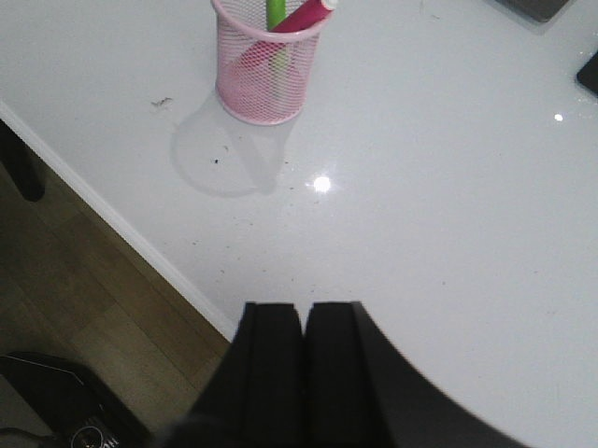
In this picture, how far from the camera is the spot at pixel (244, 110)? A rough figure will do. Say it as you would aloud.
Fifteen inches
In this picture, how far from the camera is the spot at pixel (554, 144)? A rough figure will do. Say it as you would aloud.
Seventeen inches
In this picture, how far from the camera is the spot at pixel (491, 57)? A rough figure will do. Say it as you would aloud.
Nineteen inches
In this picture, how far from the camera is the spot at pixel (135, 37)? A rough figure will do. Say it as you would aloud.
Seventeen inches
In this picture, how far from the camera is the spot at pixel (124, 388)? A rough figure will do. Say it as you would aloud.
Thirty-nine inches
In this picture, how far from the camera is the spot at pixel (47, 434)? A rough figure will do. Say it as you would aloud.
Thirty-six inches
